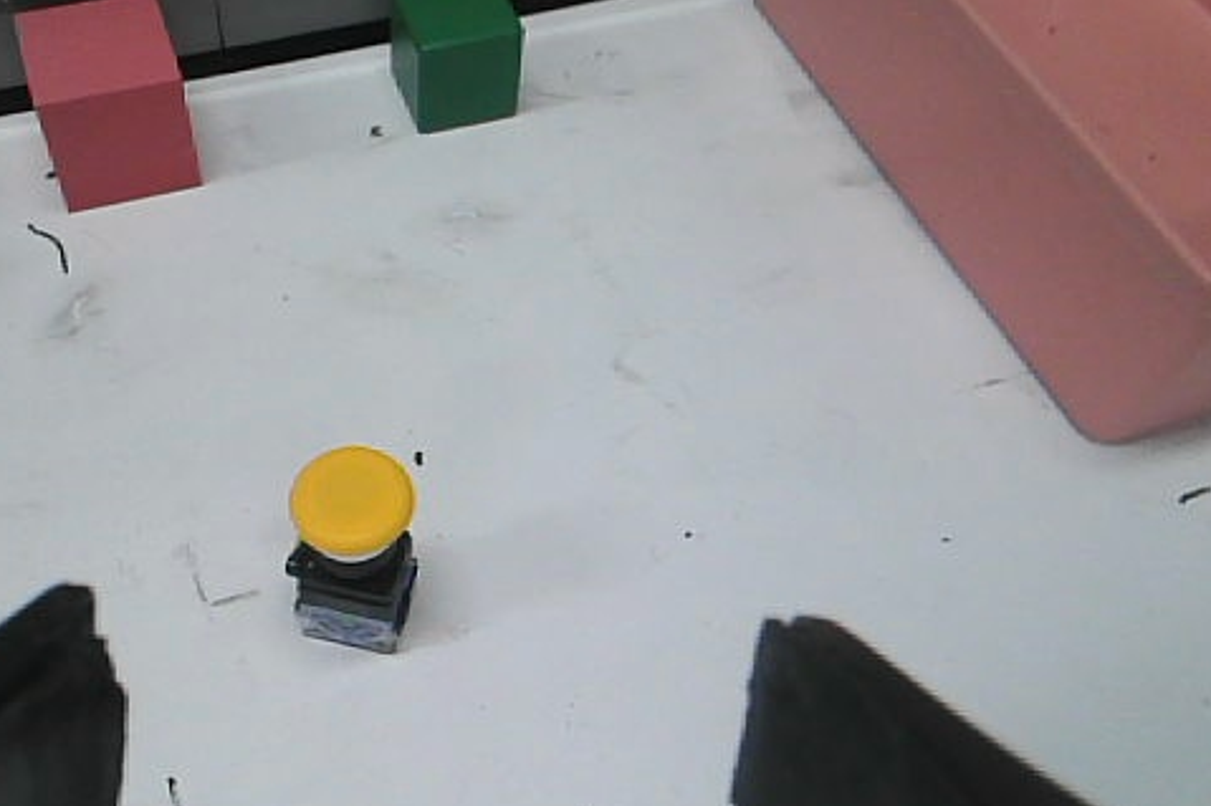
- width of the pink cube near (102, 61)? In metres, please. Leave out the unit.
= 0.057
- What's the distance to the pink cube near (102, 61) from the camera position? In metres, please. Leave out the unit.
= 0.504
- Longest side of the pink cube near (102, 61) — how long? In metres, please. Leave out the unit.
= 0.081
